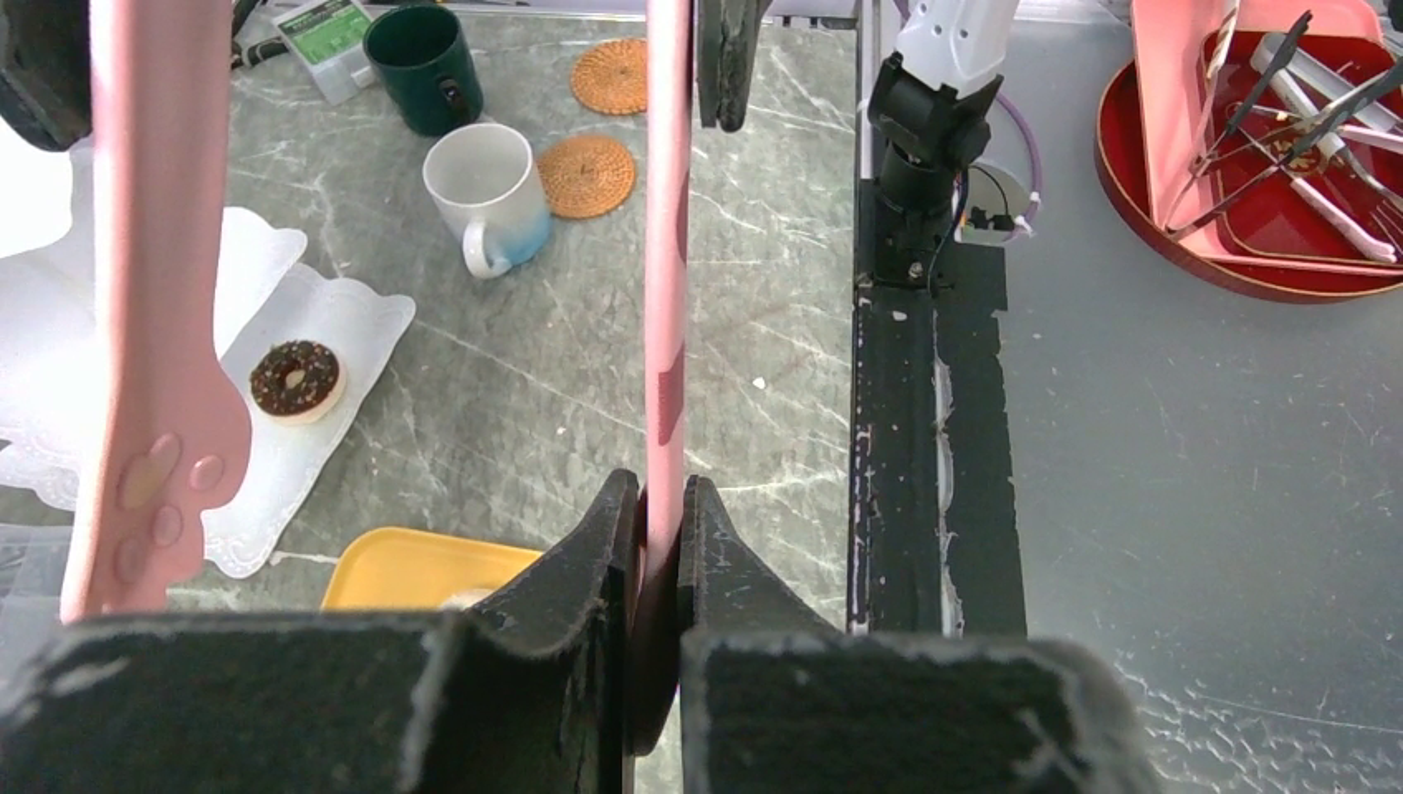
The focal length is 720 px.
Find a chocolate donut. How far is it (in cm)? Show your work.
Position in the image: (295, 381)
Endpoints: (250, 382), (343, 382)
Apparent size = 343 - 250 = 93 px
Actual size ≈ 7.1 cm
Depth = focal length * actual size / apparent size = 720 * 7.1 / 93 = 55.0 cm
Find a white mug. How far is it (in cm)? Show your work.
Position in the image: (480, 164)
Endpoints: (458, 129), (526, 260)
Apparent size = sqrt((526 - 458)^2 + (260 - 129)^2) = 148 px
Actual size ≈ 11.7 cm
Depth = focal length * actual size / apparent size = 720 * 11.7 / 148 = 56.9 cm
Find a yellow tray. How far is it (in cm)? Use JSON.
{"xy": [406, 566], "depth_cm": 51.4}
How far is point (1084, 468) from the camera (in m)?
0.529
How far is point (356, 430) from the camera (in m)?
0.565
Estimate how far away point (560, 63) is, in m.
0.740
